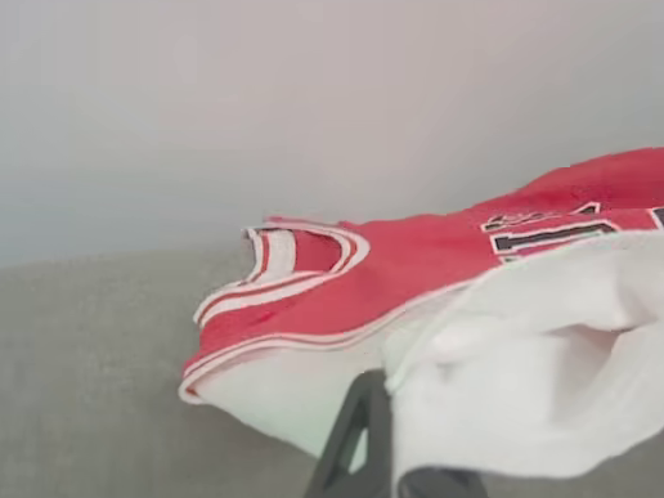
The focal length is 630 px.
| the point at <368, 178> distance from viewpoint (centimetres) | 55.0 |
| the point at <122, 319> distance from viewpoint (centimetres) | 30.2 |
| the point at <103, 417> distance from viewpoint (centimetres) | 26.0 |
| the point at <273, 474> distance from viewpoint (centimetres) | 24.1 |
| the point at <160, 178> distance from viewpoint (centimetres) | 51.9 |
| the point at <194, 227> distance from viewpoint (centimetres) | 55.7 |
